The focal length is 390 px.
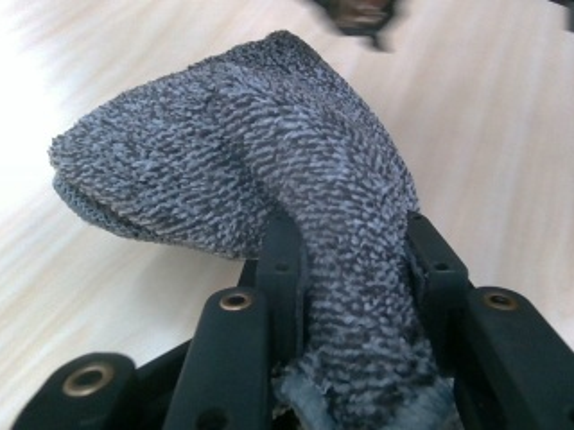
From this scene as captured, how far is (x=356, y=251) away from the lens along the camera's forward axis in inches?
2.82

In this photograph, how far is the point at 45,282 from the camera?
0.172m

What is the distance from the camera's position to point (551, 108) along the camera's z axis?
0.256m

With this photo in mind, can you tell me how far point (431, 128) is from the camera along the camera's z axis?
238 millimetres

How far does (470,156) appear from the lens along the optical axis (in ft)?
0.749

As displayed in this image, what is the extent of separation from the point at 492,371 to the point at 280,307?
0.108ft

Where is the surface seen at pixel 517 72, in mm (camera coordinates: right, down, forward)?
(168, -104, 273)

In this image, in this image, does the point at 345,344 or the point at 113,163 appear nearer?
the point at 345,344

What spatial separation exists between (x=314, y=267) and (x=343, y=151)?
27 mm

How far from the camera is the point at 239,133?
8.7 cm

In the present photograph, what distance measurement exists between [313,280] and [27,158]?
19.3 cm

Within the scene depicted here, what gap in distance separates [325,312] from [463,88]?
245 mm

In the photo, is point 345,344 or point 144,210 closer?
point 345,344

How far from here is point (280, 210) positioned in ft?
0.291

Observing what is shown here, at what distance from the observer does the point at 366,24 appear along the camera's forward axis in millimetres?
108

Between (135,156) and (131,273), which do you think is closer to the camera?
(135,156)

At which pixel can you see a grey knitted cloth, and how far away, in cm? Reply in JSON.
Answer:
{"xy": [225, 162], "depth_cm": 9.2}

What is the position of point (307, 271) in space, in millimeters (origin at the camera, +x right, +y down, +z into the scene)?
(4, 11, 73)
